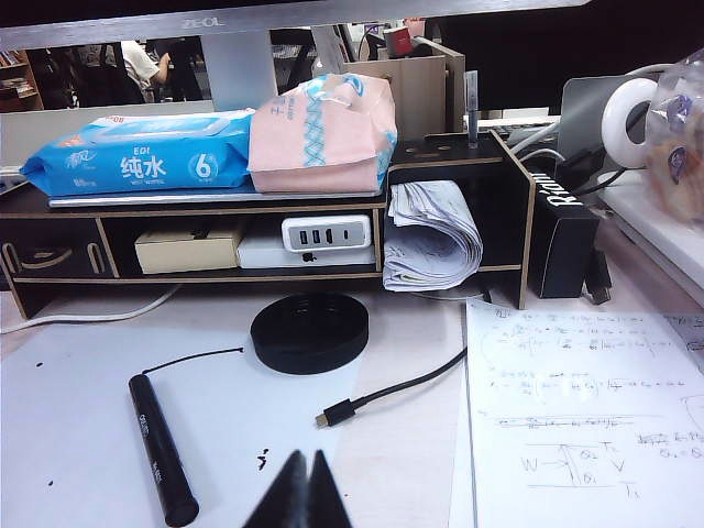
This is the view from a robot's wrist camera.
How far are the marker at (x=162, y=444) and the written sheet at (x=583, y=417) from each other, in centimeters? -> 26.9
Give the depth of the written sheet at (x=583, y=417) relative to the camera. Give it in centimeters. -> 32.7
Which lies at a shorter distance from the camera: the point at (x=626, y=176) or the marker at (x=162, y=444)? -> marker at (x=162, y=444)
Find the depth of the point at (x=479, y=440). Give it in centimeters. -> 31.5
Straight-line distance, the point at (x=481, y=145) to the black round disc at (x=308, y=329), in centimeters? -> 28.6
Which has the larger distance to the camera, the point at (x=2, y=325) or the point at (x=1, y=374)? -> point at (x=2, y=325)
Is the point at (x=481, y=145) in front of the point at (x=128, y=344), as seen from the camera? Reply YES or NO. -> NO
